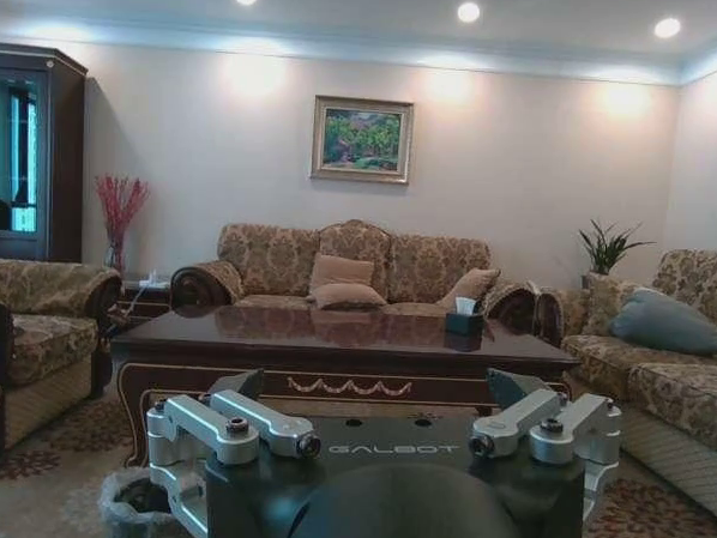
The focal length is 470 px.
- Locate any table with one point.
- (337, 340)
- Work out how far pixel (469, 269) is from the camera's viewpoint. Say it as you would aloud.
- Three hundred fifty-six centimetres
